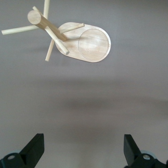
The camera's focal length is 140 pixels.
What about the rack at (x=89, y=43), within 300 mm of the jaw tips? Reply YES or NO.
NO
